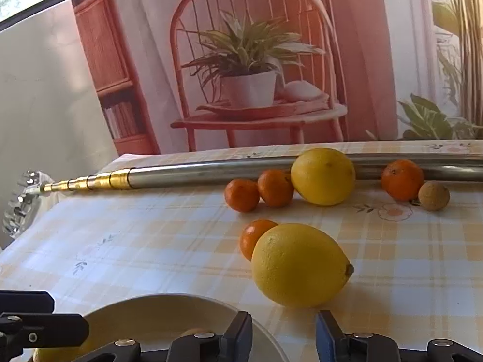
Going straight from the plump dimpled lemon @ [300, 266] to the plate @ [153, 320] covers 11 cm.
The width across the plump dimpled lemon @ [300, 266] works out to 6 cm.
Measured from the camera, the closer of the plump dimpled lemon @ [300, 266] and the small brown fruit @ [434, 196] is the plump dimpled lemon.
